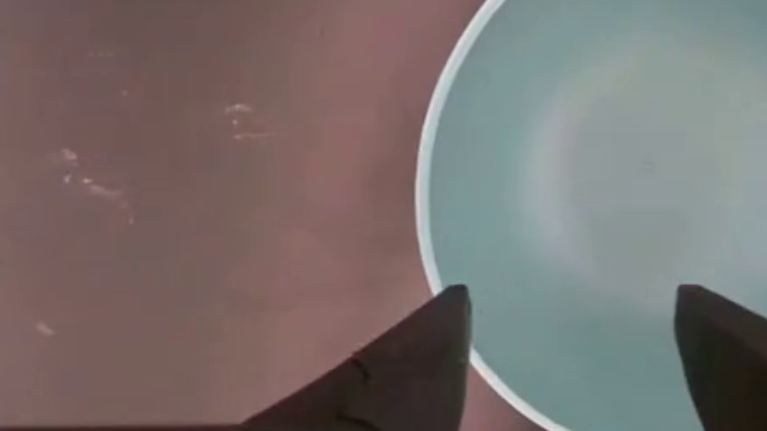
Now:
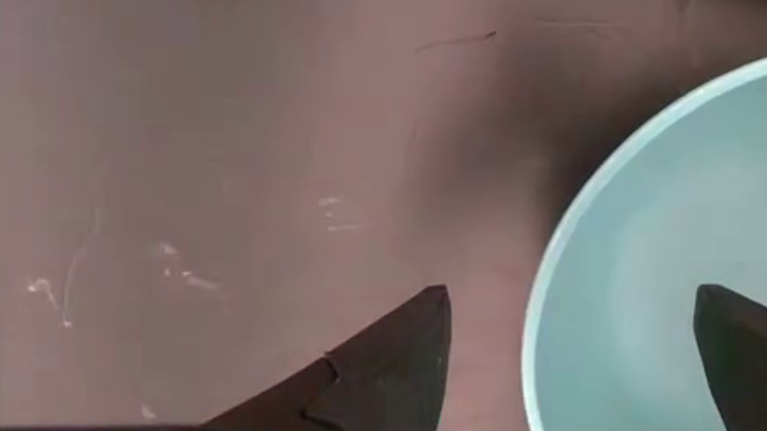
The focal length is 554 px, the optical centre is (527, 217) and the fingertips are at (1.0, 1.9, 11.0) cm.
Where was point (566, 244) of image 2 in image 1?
[439, 120]
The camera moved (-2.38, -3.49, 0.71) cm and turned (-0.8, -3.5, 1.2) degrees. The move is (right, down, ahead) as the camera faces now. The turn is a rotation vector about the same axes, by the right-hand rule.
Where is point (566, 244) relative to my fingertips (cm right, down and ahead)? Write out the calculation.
Match in image 1: (439, 120)
Lens distortion: small
Without the rotation = (439, 120) rotated by (0.8, 3.5, -1.2) degrees = (471, 114)
Disparity in y = 114 − 244 = -130 px
Pixels from centre = 114 − 217 = -103 px
Depth = (focal length × move down − pixels from centre × move ahead) ÷ disparity = (554 × (-3.49) − (-103) × 0.71) ÷ (-130) = (-1933.46 − (-73.13)) ÷ (-130) = -1860.33 ÷ (-130) = 14.3 cm
Right of the camera = (x − centre x) × depth ÷ focal length = (566 − 527) × 14.3 ÷ 554 = 1.0 cm
Down from the camera = (y − centre y) × depth ÷ focal length = (244 − 217) × 14.3 ÷ 554 = 0.7 cm
Offset = (right, down, depth) − fingertips = (1.0, 0.7, 14.3) − (1.0, 1.9, 11.0) = (0.0, -1.2, 3.3) cm
Between the fingers? no
